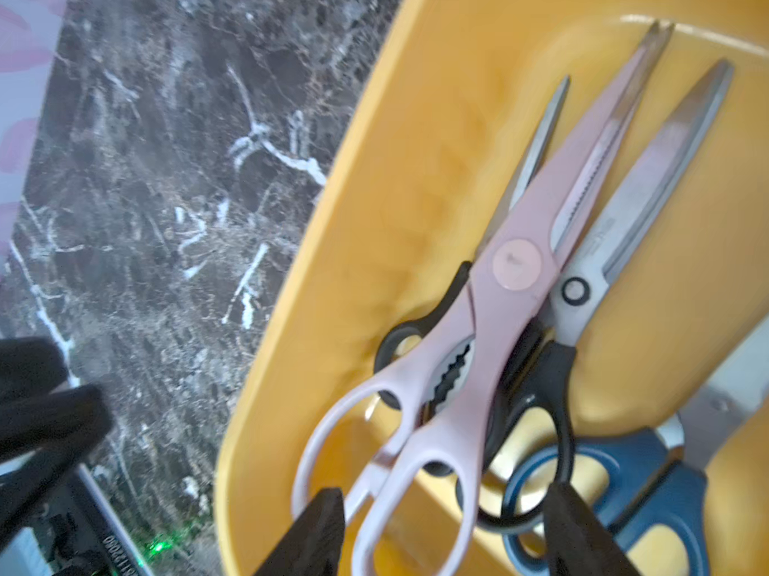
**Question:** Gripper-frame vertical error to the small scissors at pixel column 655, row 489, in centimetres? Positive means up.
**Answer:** -2.5

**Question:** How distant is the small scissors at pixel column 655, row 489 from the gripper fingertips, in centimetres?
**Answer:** 8.2

